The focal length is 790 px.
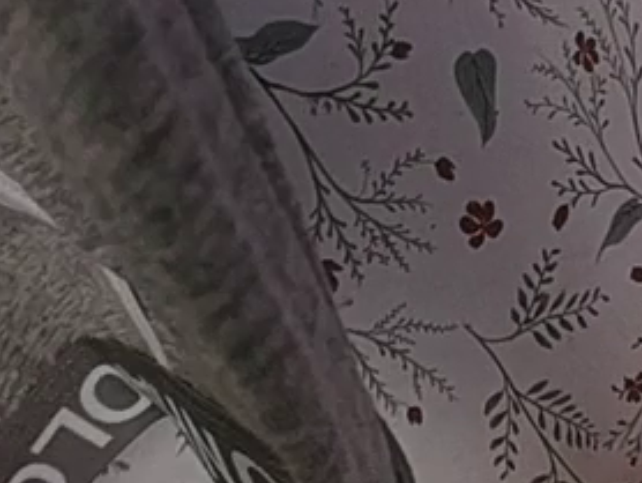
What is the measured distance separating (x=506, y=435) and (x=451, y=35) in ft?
0.472

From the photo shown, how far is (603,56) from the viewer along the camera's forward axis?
0.934 ft

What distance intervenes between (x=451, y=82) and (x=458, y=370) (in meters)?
0.098

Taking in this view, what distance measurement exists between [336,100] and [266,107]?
2.3 centimetres

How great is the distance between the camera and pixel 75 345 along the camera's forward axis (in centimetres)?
18.0

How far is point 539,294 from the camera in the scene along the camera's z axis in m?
0.278

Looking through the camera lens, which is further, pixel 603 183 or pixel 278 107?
pixel 603 183

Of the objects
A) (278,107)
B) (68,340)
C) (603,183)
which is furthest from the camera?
(603,183)

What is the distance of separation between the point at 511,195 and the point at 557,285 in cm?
4.0

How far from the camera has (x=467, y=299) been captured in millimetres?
264

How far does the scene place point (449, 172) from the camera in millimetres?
258

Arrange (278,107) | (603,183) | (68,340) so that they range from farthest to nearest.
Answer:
(603,183) > (278,107) > (68,340)

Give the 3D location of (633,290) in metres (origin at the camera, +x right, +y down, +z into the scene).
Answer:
(0.124, 0.022, 0.298)

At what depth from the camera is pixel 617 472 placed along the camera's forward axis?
30.3 centimetres

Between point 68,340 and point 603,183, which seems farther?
point 603,183

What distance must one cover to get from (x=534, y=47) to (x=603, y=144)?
0.161 ft

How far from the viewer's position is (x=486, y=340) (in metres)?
0.269

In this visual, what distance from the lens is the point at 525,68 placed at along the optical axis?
0.269 m

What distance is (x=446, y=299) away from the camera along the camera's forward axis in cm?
26.1

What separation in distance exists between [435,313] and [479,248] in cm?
2.7

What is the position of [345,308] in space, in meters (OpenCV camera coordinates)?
(0.007, 0.021, 0.245)

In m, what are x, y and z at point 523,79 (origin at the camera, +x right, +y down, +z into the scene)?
(0.072, -0.057, 0.269)
